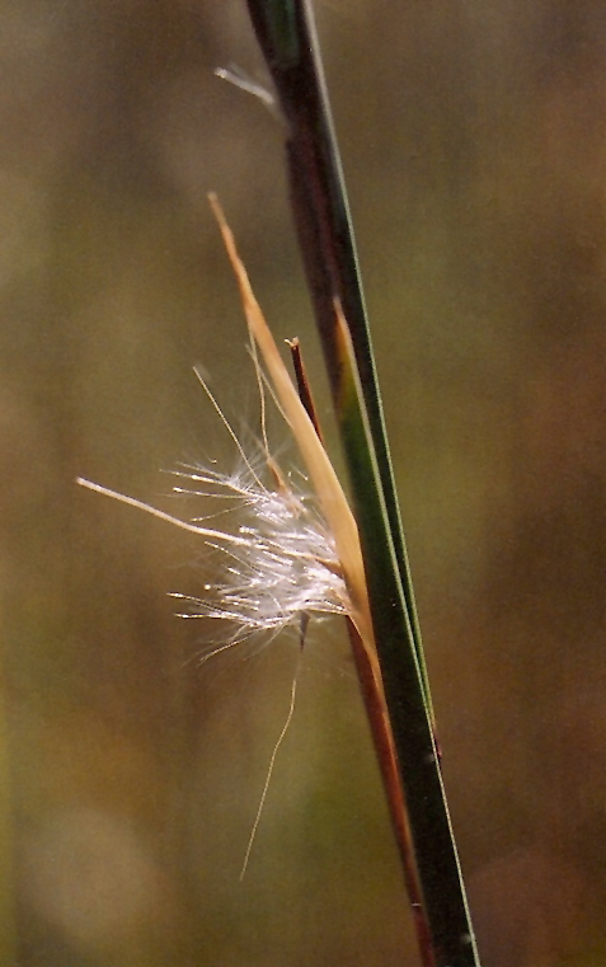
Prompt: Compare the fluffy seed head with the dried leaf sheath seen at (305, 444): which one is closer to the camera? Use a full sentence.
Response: Looking at the fluffy seed head and the dried leaf sheath seen at (305, 444), what sits nearer the lens is the dried leaf sheath.

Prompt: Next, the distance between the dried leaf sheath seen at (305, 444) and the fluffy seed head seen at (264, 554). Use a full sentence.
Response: A straight line from the dried leaf sheath seen at (305, 444) to the fluffy seed head seen at (264, 554) would be 1.4 inches long.

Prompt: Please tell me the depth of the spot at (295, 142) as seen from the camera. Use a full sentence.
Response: The z-distance from the camera to the spot at (295, 142) is 3.4 inches.

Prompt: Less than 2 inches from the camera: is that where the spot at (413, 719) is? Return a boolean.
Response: false

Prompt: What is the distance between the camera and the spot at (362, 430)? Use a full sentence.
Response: Along the camera's viewing axis, the spot at (362, 430) is 3.5 inches out.

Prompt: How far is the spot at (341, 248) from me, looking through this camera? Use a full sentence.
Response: The image puts the spot at (341, 248) at a depth of 3.5 inches.

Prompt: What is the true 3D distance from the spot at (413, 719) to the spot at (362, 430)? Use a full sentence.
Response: The actual distance between the spot at (413, 719) and the spot at (362, 430) is close to 0.7 inches.

